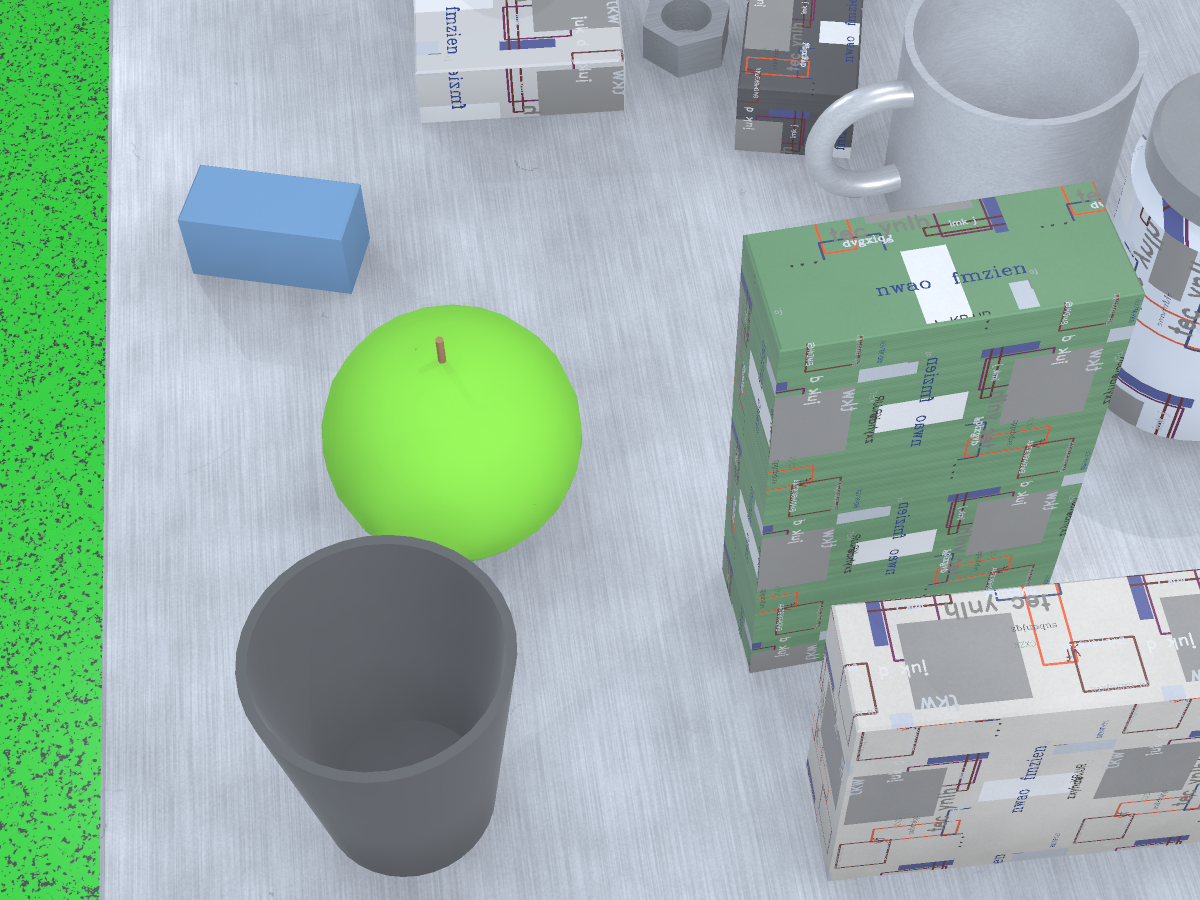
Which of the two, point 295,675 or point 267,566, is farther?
point 267,566

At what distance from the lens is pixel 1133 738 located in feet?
1.675

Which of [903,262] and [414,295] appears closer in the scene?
[903,262]

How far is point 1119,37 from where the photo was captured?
0.686 m

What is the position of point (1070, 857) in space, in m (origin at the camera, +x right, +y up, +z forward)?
(0.141, -0.122, 0.574)

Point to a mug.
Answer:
(1001, 78)

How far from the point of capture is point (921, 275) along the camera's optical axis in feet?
1.601

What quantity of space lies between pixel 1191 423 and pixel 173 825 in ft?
1.175

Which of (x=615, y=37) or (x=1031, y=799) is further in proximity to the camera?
(x=615, y=37)

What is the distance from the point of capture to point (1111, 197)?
72.7 cm

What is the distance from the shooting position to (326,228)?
2.241 feet

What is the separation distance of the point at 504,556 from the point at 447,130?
0.200 meters

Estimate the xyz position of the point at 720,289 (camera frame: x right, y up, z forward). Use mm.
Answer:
(44, 59, 704)

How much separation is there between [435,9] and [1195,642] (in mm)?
403

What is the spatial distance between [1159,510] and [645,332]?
190 millimetres

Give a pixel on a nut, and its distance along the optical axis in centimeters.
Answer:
(683, 45), 75.5 centimeters

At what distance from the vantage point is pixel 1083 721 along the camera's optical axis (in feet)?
1.637

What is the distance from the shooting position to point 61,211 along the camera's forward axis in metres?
1.726

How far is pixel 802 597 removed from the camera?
577mm
